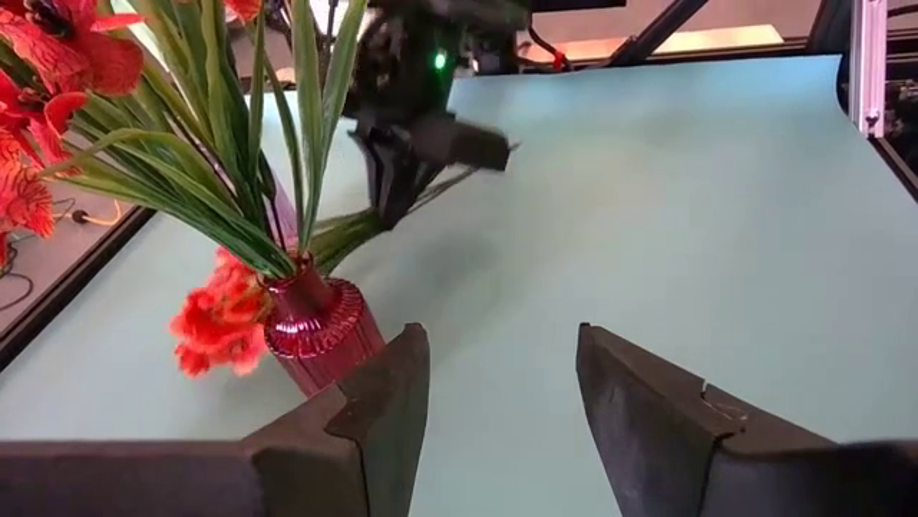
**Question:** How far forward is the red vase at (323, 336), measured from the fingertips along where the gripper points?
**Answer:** I'd say 4.9 inches.

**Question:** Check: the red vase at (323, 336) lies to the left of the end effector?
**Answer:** yes

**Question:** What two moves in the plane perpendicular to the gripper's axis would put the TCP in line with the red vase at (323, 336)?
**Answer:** Go 3.4 inches left and 2.7 inches down.

